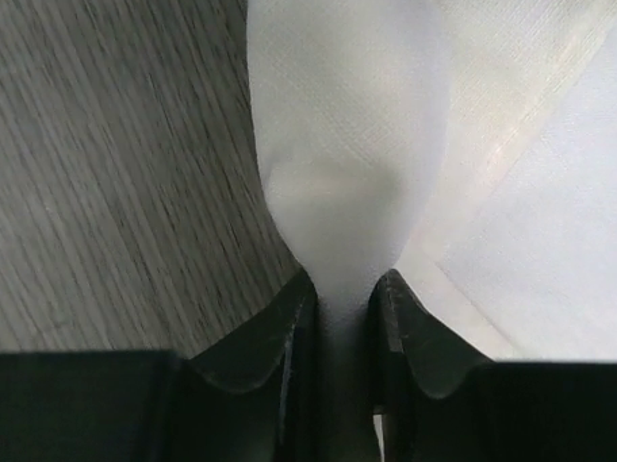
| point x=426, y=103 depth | 12.8 cm |
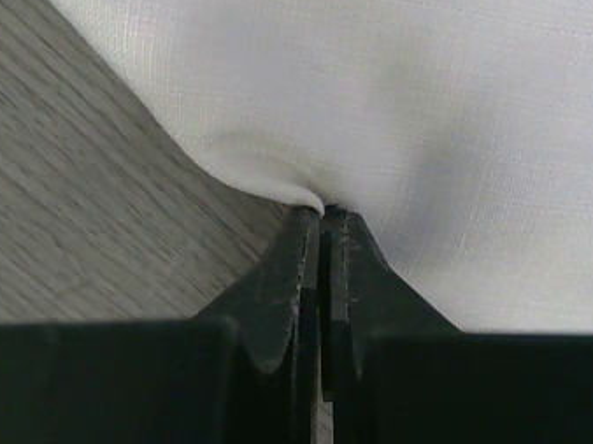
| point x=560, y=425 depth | 3.2 cm |
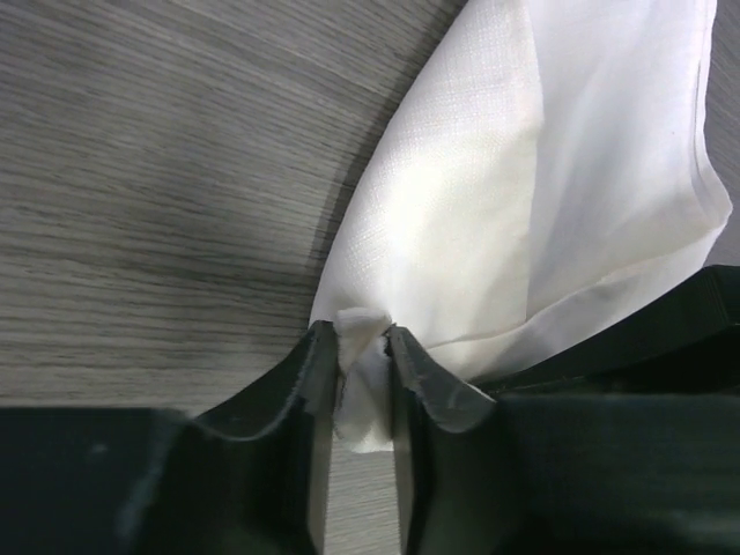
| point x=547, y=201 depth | 20.6 cm |
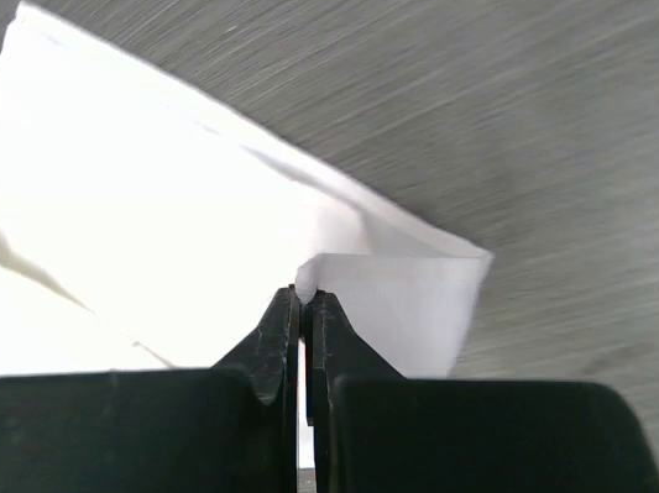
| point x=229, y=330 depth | 29.3 cm |
